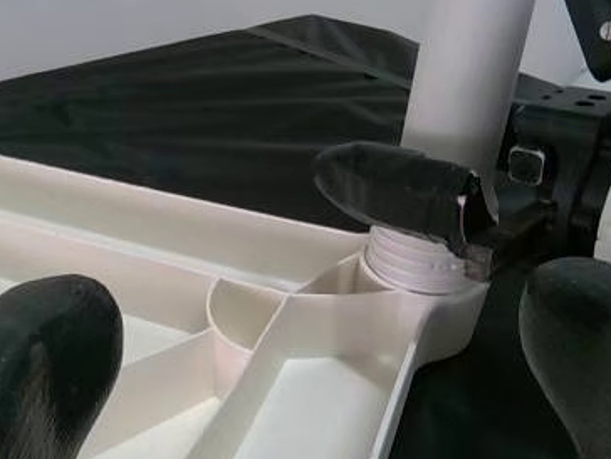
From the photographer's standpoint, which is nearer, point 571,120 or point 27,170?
point 571,120

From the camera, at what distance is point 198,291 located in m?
0.293

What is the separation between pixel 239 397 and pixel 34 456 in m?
0.180

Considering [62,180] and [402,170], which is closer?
[402,170]

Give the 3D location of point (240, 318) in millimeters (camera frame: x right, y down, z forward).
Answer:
(-27, 37, 284)

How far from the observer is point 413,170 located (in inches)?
9.23

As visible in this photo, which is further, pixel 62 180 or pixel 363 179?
pixel 62 180

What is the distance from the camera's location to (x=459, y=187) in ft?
0.730

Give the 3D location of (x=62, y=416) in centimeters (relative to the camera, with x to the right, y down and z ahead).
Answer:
(-2.8, 2.2, 7.9)

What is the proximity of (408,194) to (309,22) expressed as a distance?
0.659 metres

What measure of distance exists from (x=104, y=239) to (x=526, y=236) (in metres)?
0.200

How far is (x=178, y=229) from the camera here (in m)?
0.324

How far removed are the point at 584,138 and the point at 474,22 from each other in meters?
0.052

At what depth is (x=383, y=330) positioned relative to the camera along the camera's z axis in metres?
0.277

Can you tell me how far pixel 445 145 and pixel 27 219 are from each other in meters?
0.221

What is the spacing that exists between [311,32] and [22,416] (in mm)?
800

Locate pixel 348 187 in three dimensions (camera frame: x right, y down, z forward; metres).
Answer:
(0.015, -0.015, 0.249)

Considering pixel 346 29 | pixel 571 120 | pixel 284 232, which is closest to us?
pixel 571 120

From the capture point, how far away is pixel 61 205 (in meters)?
0.347

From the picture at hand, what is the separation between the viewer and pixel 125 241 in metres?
0.335

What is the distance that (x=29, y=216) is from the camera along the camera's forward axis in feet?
1.167

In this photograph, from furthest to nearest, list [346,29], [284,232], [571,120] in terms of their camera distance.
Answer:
[346,29] → [284,232] → [571,120]

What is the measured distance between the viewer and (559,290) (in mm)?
94
